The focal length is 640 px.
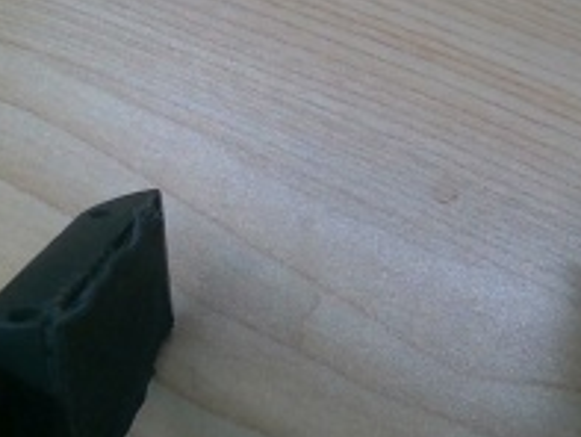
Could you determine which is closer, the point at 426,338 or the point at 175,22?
the point at 426,338

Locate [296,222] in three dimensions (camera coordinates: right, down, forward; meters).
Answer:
(0.001, 0.001, 0.114)

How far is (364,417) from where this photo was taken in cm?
9.8

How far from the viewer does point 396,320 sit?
10.5 centimetres

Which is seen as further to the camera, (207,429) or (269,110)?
(269,110)

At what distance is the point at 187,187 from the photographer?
0.12m

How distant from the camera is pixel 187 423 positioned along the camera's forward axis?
100 mm

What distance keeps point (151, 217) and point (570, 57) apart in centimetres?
9.1

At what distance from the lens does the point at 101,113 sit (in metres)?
0.13

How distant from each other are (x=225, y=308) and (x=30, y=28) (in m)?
0.08

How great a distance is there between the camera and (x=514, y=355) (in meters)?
0.10

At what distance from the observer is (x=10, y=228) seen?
11.7 cm

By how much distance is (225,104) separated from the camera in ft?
0.41

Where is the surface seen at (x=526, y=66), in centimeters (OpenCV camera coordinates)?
(4.8, -3.1, 12.5)

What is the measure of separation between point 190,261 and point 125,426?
1.52 inches

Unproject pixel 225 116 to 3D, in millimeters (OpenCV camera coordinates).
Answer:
(-12, -20, 125)

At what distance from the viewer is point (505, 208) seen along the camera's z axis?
0.11 metres

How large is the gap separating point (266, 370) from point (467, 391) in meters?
0.03

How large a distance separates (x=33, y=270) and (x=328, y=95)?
2.80 inches

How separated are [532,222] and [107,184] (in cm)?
7.7

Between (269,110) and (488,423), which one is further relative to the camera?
(269,110)
